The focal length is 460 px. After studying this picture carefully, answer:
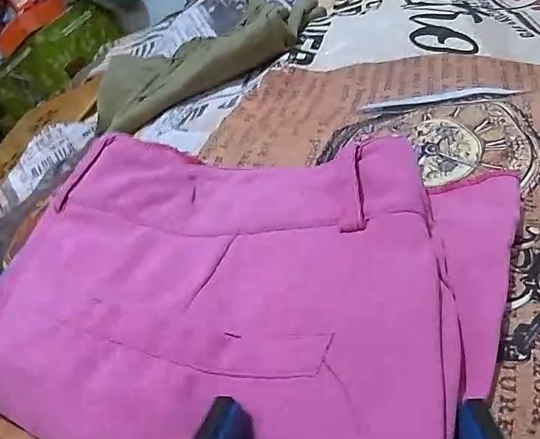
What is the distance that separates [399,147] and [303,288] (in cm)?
8.0

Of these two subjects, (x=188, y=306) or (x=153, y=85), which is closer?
(x=188, y=306)

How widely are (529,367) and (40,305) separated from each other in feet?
0.640

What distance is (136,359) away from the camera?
0.150 m

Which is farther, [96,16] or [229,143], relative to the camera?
[96,16]

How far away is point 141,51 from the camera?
1.078 metres

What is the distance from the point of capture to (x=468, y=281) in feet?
0.476

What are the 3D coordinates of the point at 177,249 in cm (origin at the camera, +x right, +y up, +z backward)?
(-3.8, -1.2, -18.8)

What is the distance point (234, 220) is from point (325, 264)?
0.052 metres

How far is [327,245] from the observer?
16.6 centimetres

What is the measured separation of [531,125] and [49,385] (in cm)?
27.9

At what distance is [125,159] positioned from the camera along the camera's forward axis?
0.764ft

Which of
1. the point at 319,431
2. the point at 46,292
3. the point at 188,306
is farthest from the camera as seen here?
the point at 46,292

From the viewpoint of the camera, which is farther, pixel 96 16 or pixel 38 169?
pixel 96 16

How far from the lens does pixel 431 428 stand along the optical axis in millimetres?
101

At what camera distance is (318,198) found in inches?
7.44

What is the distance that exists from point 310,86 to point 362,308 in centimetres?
27.3

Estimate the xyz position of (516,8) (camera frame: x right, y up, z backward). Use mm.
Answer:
(233, 226, -381)

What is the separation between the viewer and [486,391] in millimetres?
117

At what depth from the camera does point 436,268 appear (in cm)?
14.2

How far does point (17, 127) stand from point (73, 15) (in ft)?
2.669

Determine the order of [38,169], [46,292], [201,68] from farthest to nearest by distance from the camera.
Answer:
[38,169]
[201,68]
[46,292]

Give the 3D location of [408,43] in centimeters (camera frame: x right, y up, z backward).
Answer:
(11.1, 15.5, -36.2)
